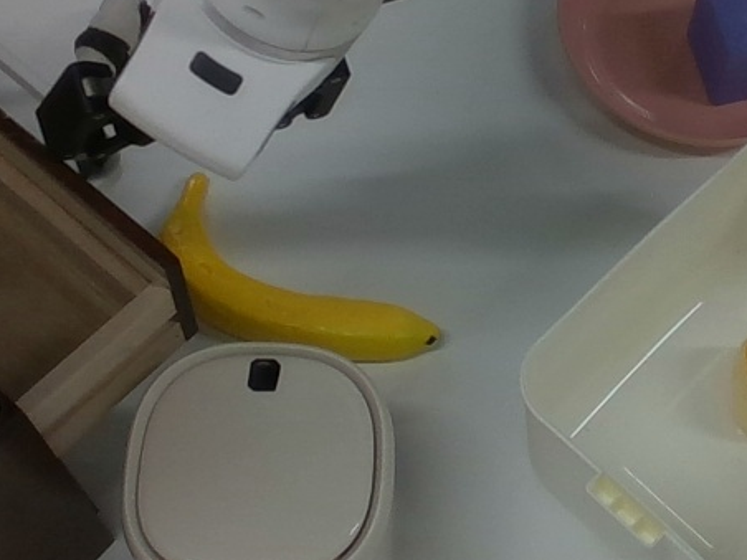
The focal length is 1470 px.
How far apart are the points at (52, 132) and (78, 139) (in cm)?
2.3
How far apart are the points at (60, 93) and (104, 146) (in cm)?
3.9
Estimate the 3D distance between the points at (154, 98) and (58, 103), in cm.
13.1
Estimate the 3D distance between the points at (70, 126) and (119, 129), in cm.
3.3
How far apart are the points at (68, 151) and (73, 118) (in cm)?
3.1
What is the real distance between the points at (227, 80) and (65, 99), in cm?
13.4
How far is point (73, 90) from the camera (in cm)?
69.2
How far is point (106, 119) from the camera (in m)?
0.702
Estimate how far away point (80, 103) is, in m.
0.691
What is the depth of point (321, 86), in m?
0.755
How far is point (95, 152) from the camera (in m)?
0.739
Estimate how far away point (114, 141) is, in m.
0.732
